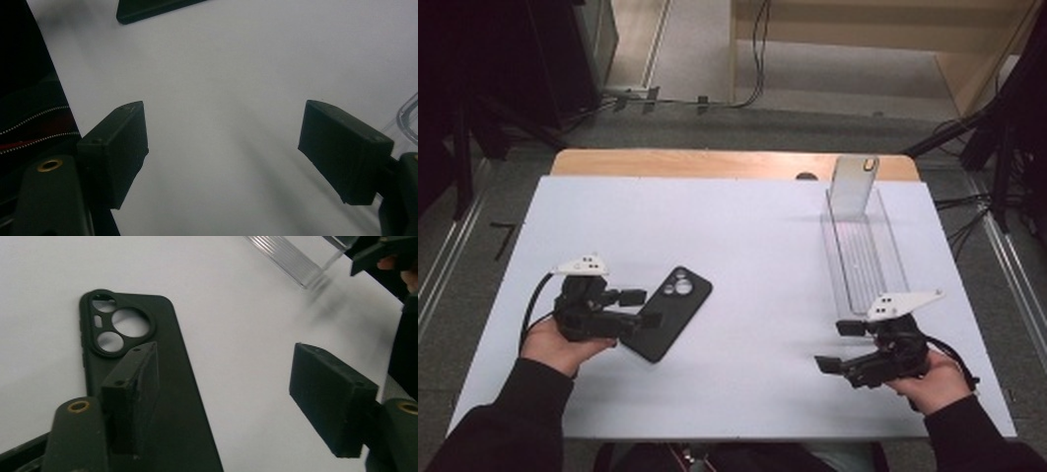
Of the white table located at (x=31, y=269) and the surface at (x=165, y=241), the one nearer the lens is the white table located at (x=31, y=269).
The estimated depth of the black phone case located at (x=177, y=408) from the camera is 0.167 m.
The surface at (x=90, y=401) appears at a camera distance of 0.071 m.
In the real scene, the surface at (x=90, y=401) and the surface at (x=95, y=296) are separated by 0.143 m, point to point.
